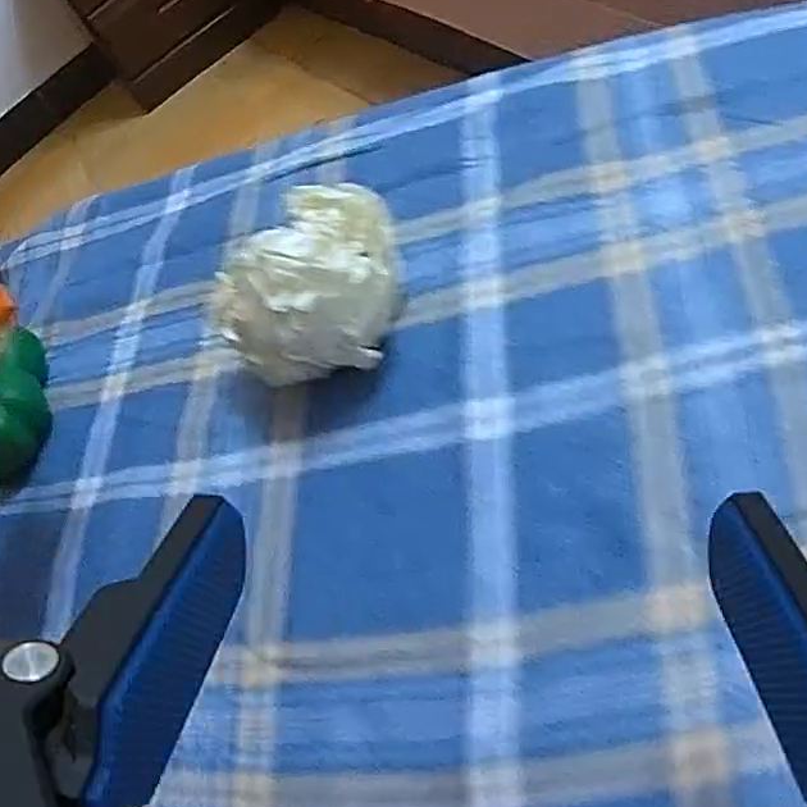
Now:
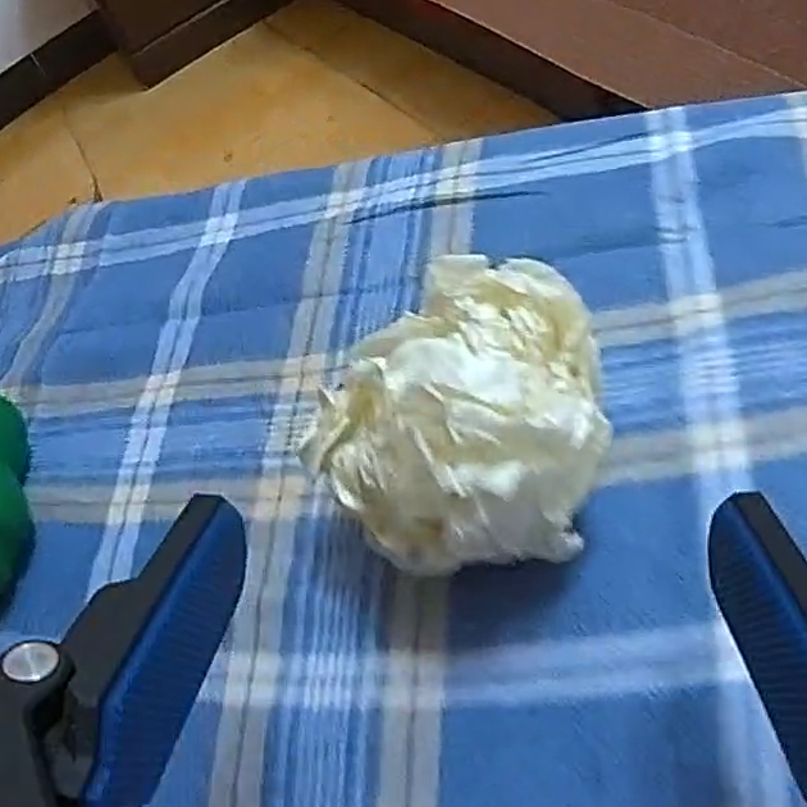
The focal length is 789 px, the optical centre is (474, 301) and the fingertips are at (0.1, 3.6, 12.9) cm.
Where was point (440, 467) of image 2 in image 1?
[269, 299]
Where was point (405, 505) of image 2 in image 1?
[257, 330]
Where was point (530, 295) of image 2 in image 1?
[339, 200]
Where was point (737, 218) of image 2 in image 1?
[522, 143]
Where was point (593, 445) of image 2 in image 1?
[371, 285]
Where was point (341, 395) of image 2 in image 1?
[229, 278]
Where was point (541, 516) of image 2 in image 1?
[342, 333]
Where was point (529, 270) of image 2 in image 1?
[346, 188]
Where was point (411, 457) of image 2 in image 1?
[254, 298]
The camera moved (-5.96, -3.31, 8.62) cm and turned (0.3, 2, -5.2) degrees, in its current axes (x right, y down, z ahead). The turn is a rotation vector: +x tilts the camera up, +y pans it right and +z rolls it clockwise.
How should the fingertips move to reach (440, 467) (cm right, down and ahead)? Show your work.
In image 1: (269, 299)
Lens distortion: small
With the camera's turn undone = (269, 299) rotated by (-0.3, -2, 5.2) degrees = (240, 283)
Disparity in x = 240 − 440 = -200 px
Pixels from centre = 240 − 474 = -234 px
Depth = (focal length × move right − pixels from centre × move ahead) / disparity = (789 × (-5.96) − (-234) × 8.62) / (-200) = (-4702.44 − (-2017.08)) / (-200) = -2685.36 / (-200) = 13.4 cm
Right of the camera = (x − centre x) × depth / focal length = (440 − 474) × 13.4 / 789 = -0.6 cm
Down from the camera = (y − centre y) × depth / focal length = (467 − 301) × 13.4 / 789 = 2.8 cm
Offset = (right, down, depth) − fingertips = (-0.6, 2.8, 13.4) − (0.1, 3.6, 12.9) = (-0.7, -0.8, 0.5) cm
Would closing now pinch that exact spot? maybe
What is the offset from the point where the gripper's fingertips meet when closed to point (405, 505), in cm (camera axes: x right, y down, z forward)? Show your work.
In image 1: (257, 330)
Lens distortion: small
With the camera's turn undone = (257, 330) rotated by (-0.3, -2, 5.2) degrees = (225, 313)
Disparity in y = 313 − 505 = -192 px
Pixels from centre = 313 − 301 = 12 px
Depth = (focal length × move down − pixels from centre × move ahead) / disparity = (789 × (-3.31) − 12 × 8.62) / (-192) = (-2611.59 − 103.44) / (-192) = -2715.03 / (-192) = 14.1 cm
Right of the camera = (x − centre x) × depth / focal length = (405 − 474) × 14.1 / 789 = -1.2 cm
Down from the camera = (y − centre y) × depth / focal length = (505 − 301) × 14.1 / 789 = 3.6 cm
Offset = (right, down, depth) − fingertips = (-1.2, 3.6, 14.1) − (0.1, 3.6, 12.9) = (-1.3, 0.0, 1.2) cm
Would closing now pinch that exact spot? maybe
